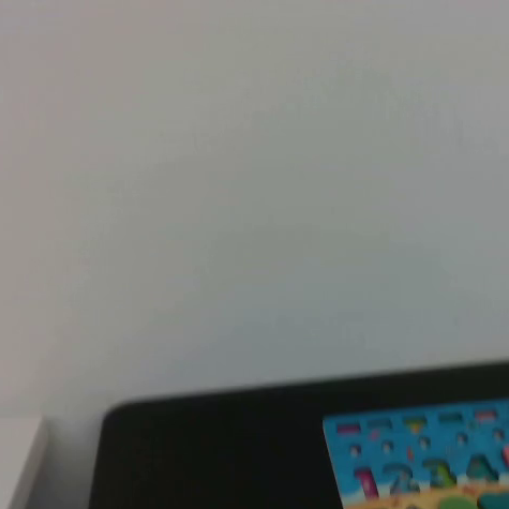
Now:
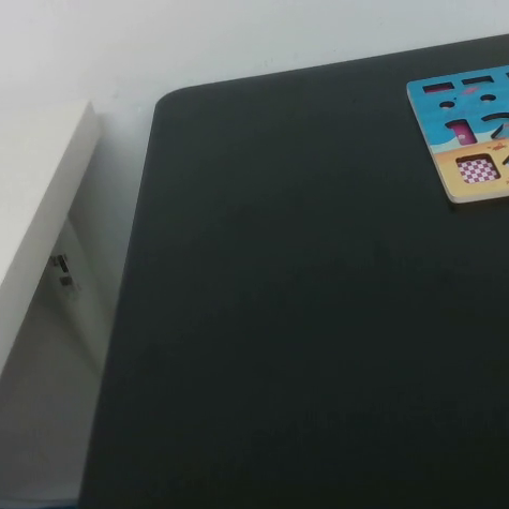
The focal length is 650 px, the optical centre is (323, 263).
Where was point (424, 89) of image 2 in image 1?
[337, 428]
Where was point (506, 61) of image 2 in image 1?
[402, 404]
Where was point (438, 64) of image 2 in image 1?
[348, 399]
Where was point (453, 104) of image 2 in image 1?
[360, 449]
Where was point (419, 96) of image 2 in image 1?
[333, 437]
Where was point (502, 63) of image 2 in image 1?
[399, 406]
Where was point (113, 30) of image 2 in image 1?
[75, 357]
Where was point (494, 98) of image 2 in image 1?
[392, 445]
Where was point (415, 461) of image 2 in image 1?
out of view
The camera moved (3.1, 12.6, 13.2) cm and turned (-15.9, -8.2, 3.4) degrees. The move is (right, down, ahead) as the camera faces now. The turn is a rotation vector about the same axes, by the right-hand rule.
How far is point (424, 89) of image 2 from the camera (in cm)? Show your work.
Same point in image 1: (337, 428)
Lens distortion: small
With the camera's turn undone = (337, 428) rotated by (15.9, 8.2, -3.4) degrees = (434, 241)
Shift in y = 241 − 89 = 152 px
Pixels from centre = 241 − 263 = -22 px
Depth = (focal length × move down − pixels from centre × move ahead) / shift = (650 × 12.6 − (-22) × 13.2) / 152 = (8190 − (-290.4)) / 152 = 8480.4 / 152 = 55.8 cm
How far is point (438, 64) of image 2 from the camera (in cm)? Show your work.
Same point in image 1: (348, 399)
Lens distortion: small
With the camera's turn undone = (348, 399) rotated by (15.9, 8.2, -3.4) degrees = (444, 213)
Shift in y = 213 − 64 = 149 px
Pixels from centre = 213 − 263 = -50 px
Depth = (focal length × move down − pixels from centre × move ahead) / shift = (650 × 12.6 − (-50) × 13.2) / 149 = (8190 − (-660)) / 149 = 8850 / 149 = 59.4 cm
